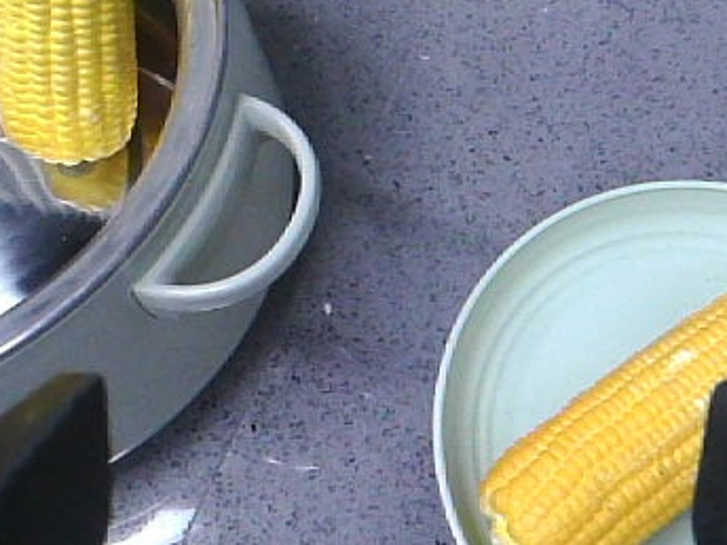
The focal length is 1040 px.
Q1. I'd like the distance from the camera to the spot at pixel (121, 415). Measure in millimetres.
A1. 353

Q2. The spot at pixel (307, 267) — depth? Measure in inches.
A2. 17.2

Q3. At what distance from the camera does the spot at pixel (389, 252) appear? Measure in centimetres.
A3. 43.6

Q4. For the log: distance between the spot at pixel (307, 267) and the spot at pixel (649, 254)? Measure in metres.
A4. 0.139

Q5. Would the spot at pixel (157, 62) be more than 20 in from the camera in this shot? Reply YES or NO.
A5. NO

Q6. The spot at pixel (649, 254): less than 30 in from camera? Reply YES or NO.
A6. YES

